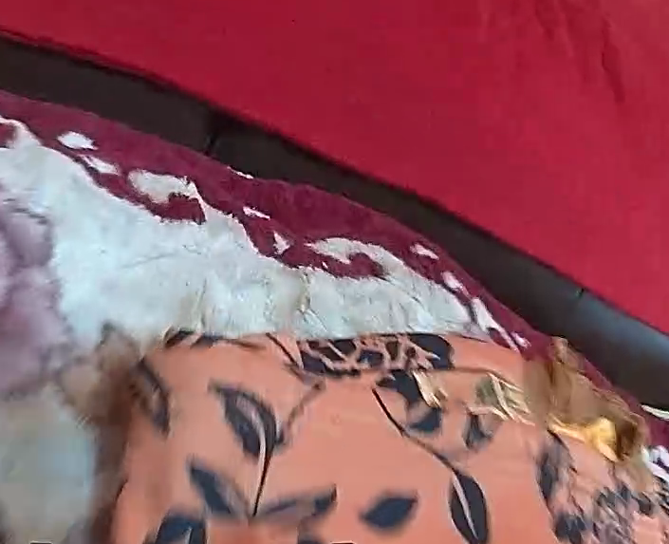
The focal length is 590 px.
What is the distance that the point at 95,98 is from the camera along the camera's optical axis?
372mm

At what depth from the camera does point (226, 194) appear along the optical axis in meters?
0.332

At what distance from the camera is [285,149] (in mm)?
440

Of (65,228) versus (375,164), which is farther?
(375,164)

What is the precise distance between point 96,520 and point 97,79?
1.047ft

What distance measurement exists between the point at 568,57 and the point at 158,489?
0.505 m

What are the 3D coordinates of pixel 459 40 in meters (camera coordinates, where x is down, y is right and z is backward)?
(-0.192, 0.111, -0.450)

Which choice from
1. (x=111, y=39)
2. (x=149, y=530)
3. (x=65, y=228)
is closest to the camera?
(x=149, y=530)

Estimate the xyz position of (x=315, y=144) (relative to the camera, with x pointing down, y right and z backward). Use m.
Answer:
(-0.099, -0.011, -0.445)

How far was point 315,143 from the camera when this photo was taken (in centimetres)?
44.5

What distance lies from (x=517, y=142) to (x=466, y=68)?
78 millimetres

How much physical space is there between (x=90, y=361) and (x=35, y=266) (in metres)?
0.044

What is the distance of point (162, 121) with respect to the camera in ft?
1.299

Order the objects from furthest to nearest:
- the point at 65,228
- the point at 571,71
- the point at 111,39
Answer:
the point at 571,71
the point at 111,39
the point at 65,228

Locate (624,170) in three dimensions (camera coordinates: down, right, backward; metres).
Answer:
(-0.113, 0.292, -0.526)

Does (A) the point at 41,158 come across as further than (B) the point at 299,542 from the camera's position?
Yes

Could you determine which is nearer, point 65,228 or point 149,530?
point 149,530

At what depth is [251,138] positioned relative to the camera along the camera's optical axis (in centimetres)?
42.9

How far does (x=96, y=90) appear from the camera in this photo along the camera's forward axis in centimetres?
37.1

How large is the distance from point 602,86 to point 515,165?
130mm

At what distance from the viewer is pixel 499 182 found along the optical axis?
1.635 feet

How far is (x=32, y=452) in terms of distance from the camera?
0.485ft

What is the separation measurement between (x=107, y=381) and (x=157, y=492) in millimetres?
59
